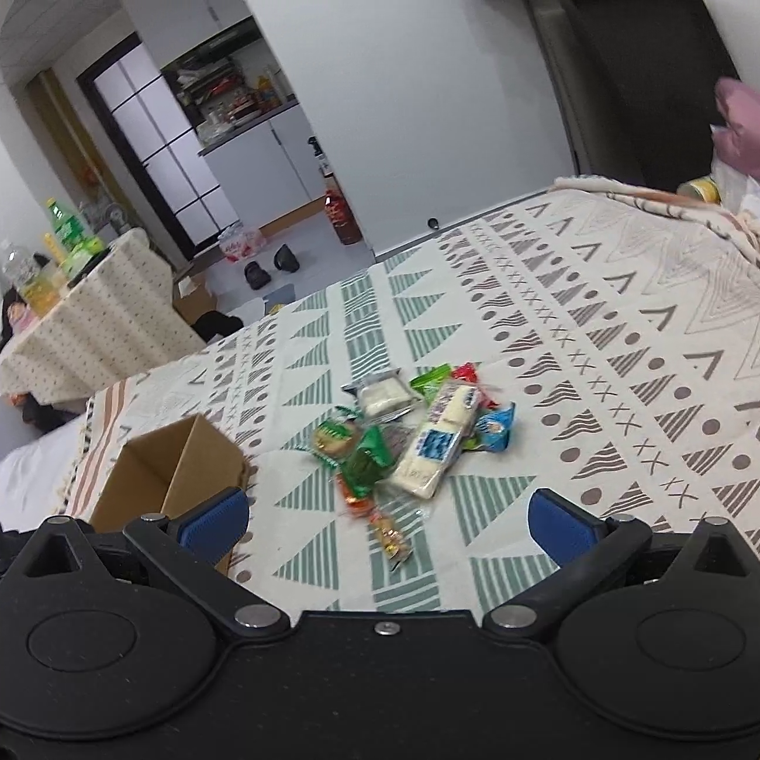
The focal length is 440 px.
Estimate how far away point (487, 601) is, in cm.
28.0
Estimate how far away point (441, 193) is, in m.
1.61
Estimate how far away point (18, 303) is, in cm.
104.5
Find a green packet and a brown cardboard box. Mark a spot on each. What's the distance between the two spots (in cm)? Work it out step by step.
Green packet: at (428, 383), depth ~ 43.9 cm
Brown cardboard box: at (158, 460), depth ~ 49.4 cm
Gap across the image ~ 34.4 cm
Depth gap = 49.4 - 43.9 = 5.5 cm
Total distance = sqrt(gap across the image**2 + depth gap**2) = sqrt(34.4**2 + 5.5**2) = 34.8 cm
